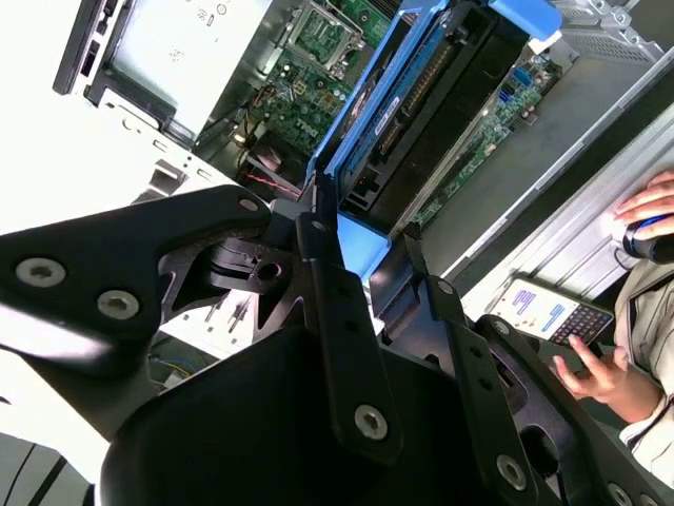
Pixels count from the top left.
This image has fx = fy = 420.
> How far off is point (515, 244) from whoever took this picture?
34.1 cm
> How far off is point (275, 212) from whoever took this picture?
12.1 cm
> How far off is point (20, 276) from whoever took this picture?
6.3 cm
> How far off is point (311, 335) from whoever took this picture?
8.2 cm
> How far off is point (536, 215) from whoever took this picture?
32.9 cm
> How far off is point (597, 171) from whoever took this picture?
30.8 cm
